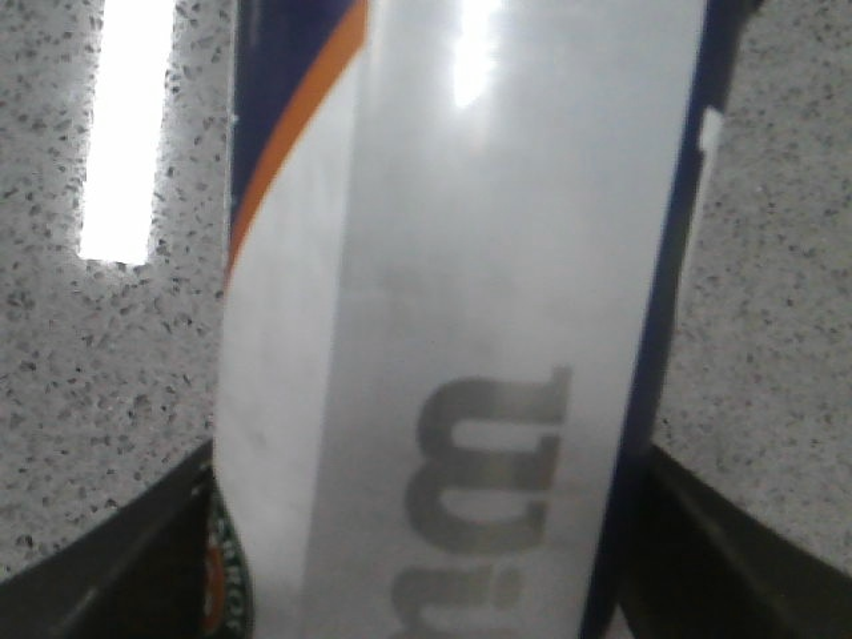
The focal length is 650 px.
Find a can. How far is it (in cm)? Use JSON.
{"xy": [466, 183], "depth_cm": 7.2}
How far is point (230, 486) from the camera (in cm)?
8.9
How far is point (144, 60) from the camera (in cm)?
16.3
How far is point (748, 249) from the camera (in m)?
0.208
